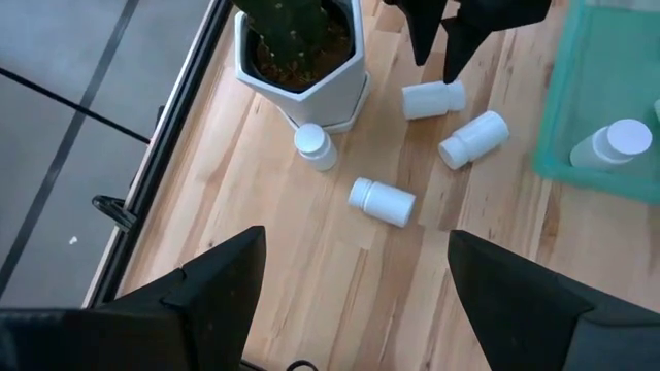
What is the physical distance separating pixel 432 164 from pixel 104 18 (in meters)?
2.115

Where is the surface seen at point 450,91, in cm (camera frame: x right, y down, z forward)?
(13.9, -11.5, 39.2)

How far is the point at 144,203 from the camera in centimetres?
46.9

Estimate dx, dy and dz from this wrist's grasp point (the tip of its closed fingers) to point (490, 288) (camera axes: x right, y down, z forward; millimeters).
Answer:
(30, 6, -25)

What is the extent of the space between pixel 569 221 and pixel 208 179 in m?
0.452

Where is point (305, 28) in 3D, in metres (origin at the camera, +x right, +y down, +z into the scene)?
(-0.024, -0.145, 0.300)

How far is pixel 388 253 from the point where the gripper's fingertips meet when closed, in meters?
0.302

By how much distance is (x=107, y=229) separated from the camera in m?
1.463

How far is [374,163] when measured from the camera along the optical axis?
428 mm

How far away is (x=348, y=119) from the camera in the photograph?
0.422 m

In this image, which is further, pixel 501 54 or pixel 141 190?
pixel 141 190

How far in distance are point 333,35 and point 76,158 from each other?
68.94 inches

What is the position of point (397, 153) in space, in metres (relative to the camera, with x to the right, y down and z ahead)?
(0.083, -0.045, 0.425)

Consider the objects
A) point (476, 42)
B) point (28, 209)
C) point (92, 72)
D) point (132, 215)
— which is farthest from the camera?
point (92, 72)

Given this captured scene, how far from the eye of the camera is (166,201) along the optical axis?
0.473 metres

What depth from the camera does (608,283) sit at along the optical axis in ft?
1.144

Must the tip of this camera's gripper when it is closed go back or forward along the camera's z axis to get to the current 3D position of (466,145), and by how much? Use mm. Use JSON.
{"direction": "forward", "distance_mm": 264}

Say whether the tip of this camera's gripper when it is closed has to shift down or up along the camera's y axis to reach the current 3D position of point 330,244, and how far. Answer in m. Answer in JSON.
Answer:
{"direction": "down", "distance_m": 0.051}

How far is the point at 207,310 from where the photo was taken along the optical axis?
0.217 ft

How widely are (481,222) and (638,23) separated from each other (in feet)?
1.021

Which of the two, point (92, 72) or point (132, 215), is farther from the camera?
point (92, 72)

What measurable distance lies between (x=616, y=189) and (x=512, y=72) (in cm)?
17.9

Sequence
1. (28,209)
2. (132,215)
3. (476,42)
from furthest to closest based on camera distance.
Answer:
1. (28,209)
2. (132,215)
3. (476,42)

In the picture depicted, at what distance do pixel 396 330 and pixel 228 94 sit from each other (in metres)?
0.394

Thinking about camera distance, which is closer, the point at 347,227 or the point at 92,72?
the point at 347,227

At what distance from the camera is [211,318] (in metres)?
0.069

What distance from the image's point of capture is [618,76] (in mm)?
392
